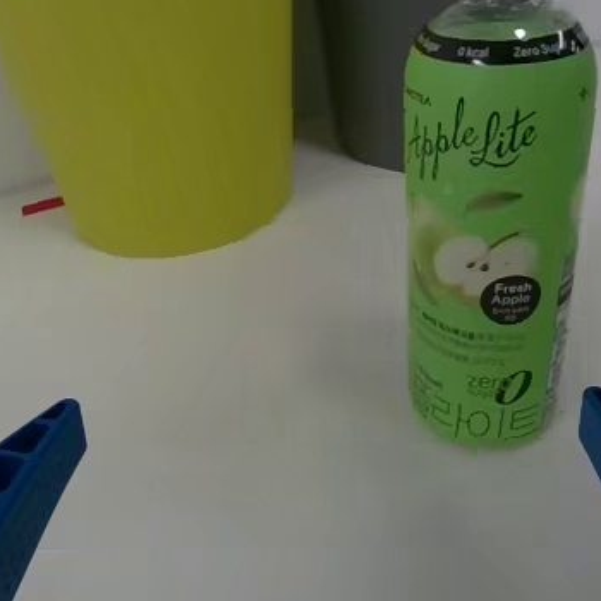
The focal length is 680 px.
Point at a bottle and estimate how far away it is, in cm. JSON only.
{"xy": [498, 112], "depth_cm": 19.9}
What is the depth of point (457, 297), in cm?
23.9
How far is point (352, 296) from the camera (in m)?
0.378
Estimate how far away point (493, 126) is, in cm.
20.2
